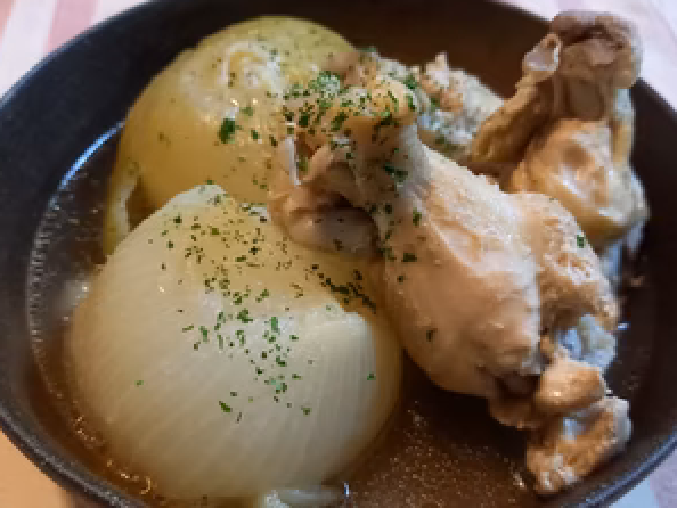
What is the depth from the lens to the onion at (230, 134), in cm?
20.1
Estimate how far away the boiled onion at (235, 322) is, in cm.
16.3
